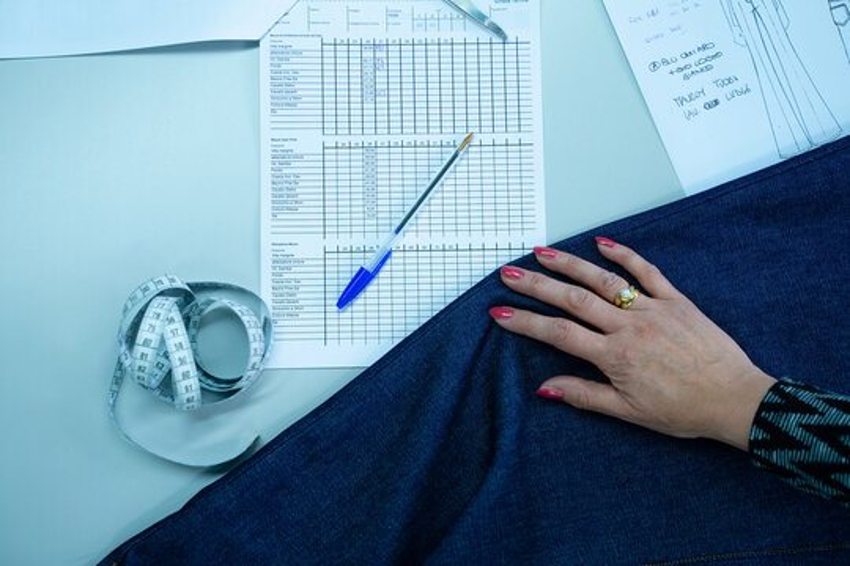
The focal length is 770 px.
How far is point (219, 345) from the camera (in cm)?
55.2
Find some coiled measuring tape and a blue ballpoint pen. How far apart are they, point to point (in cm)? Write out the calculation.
Coiled measuring tape: pixel (177, 349), depth: about 52.3 cm
Blue ballpoint pen: pixel (394, 236), depth: about 55.3 cm
Offset across the image: about 16.6 cm
Depth offset = 55.3 - 52.3 = 3.0 cm
Distance = sqrt(offset across the image^2 + depth offset^2) = sqrt(16.6^2 + 3.0^2) = 16.9 cm
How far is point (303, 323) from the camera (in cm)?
55.4
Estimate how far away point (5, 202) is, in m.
0.56
